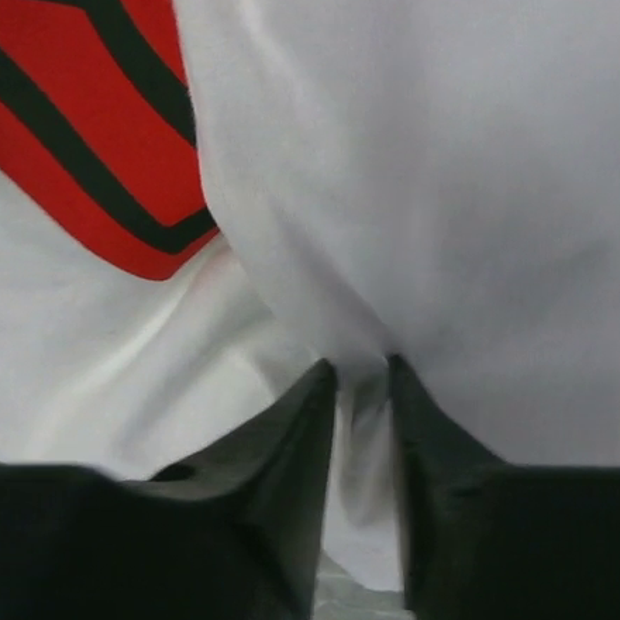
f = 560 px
sideways move needed to align with the white cloth at 534,182 in centimetres?
Answer:
3.7 centimetres to the right
